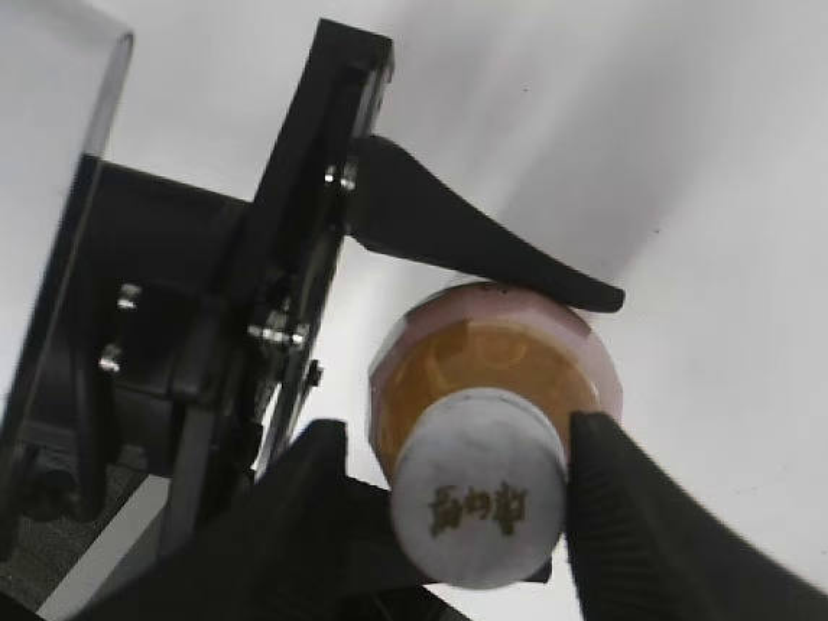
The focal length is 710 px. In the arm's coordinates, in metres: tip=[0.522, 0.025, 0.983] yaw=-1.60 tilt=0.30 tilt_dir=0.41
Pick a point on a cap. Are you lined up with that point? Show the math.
Cap: at (477, 503)
Spot straight below the gripper: (459, 468)
Offset right in the picture ≈ 0.003 m
Offset up in the picture ≈ -0.004 m
Picture right, in the arm's axes = (cos(yaw), sin(yaw)) = (cos(-1.60), sin(-1.60)) = (-0.029, -1.000)
Picture up, in the arm's axes = (-sin(yaw), cos(yaw)) = (1.000, -0.029)
Move = offset right × picture right + offset up × picture up = 0.003 × (-0.029, -1.000) + (-0.004) × (1.000, -0.029) = (-0.004, -0.003) m
Target = tip + move = (0.522, 0.025) + (-0.004, -0.003) = (0.518, 0.022) m
Distance to move = √((-0.004)² + (-0.003)²) = 0.005 m
Lined up (within 0.02 m)? 0.005 < 0.02, so yes
